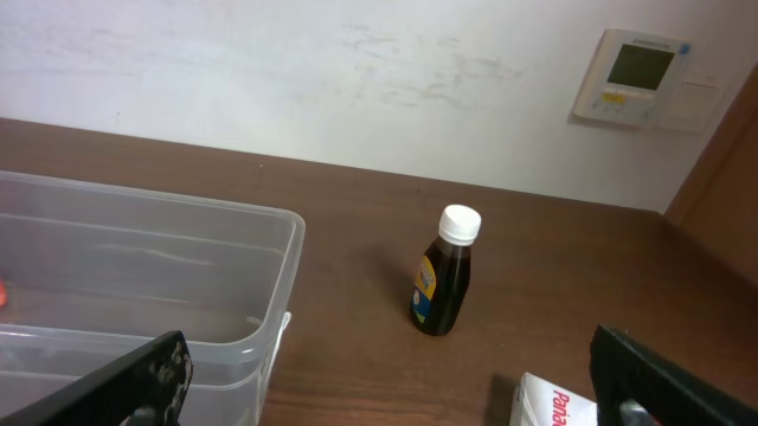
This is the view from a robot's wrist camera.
Which vertical edge of the frame is not the closest one to the container located at [133, 264], right or left?
=> right
If y increases upward from the bottom of the image, is the y of the white cap located at [462, 219] minus the y of the dark bottle located at [441, 289] positive or negative?
=> positive
If a printer prints this photo starting from its top edge, which of the dark bottle located at [441, 289] or the white cap located at [462, 219] gets printed first?
=> the white cap
